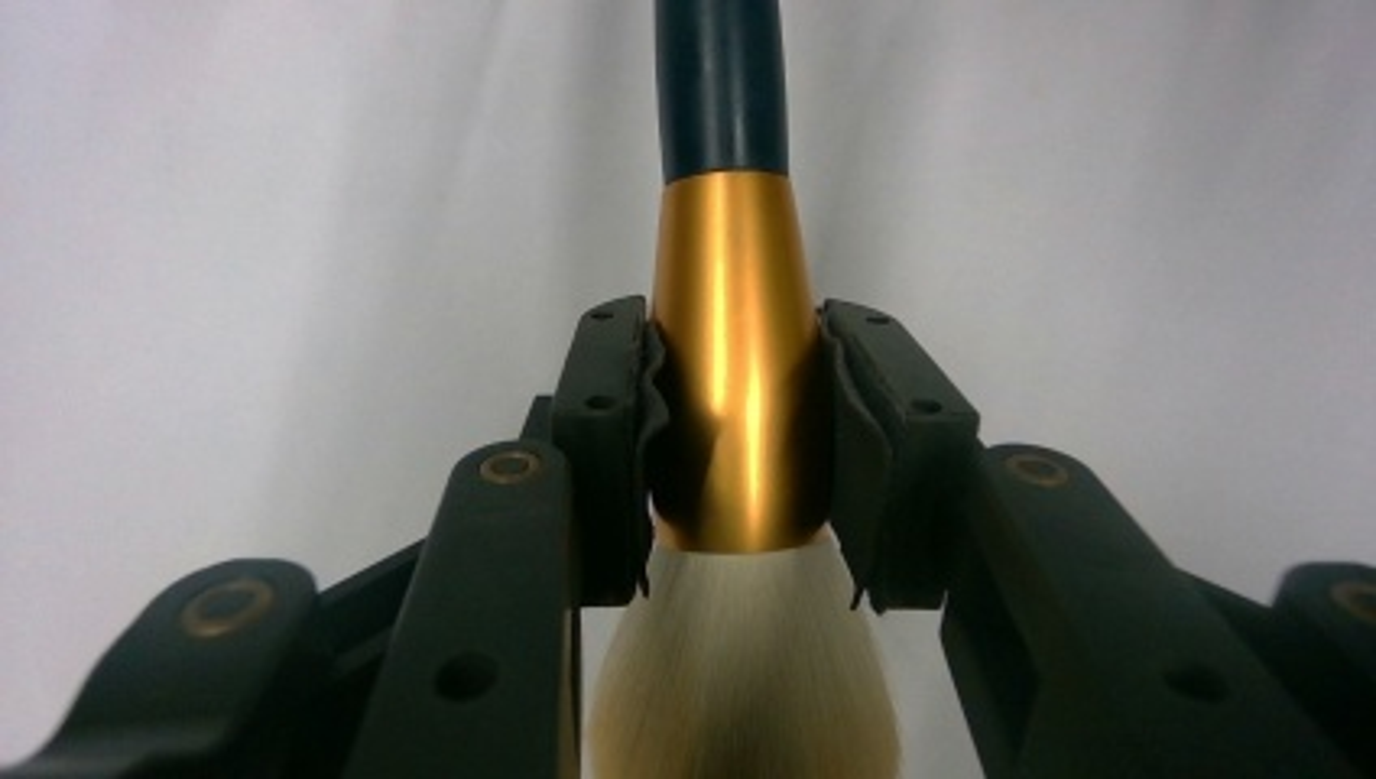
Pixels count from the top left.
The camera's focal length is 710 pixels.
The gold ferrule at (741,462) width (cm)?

Approx. 1.9 cm.

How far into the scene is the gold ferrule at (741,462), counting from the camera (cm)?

Approx. 8.2 cm.

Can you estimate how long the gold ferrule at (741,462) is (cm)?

Approx. 4.5 cm.

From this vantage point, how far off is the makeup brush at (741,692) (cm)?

Approx. 7.8 cm.

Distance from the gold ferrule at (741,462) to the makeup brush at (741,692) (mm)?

Approx. 26 mm.

